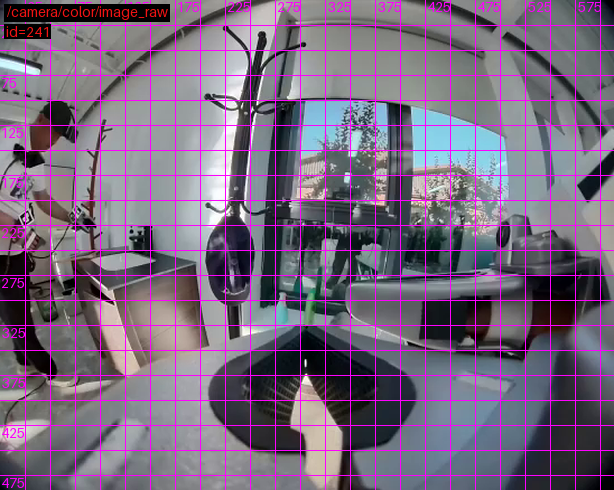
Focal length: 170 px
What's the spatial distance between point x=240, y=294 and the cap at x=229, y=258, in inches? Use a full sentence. The real-world distance between point x=240, y=294 and the cap at x=229, y=258 is approximately 5 inches.
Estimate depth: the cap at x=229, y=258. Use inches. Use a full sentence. The camera sees the cap at x=229, y=258 at a depth of 14 inches.
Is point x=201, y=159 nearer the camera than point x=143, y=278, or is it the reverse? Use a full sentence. Depth-wise, of point x=201, y=159 and point x=143, y=278, the nearer is point x=143, y=278.
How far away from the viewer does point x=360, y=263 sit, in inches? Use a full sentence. Along the camera's viewing axis, point x=360, y=263 is 41 inches out.
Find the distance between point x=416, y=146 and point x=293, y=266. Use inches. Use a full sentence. The straight-line distance between point x=416, y=146 and point x=293, y=266 is 42 inches.
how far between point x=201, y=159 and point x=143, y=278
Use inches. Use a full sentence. The distance from point x=201, y=159 to point x=143, y=278 is 25 inches.
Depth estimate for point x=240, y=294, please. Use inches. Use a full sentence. From the lens, point x=240, y=294 is about 17 inches away.
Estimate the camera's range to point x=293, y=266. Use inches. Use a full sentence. Relative to the camera, point x=293, y=266 sits at a depth of 45 inches.
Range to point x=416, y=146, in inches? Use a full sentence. Point x=416, y=146 lies at roughly 31 inches from the camera.
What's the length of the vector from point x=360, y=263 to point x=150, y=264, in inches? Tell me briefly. Straight-line distance, point x=360, y=263 to point x=150, y=264: 46 inches.
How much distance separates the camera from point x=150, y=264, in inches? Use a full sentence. The estimated depth of point x=150, y=264 from the camera is 26 inches.
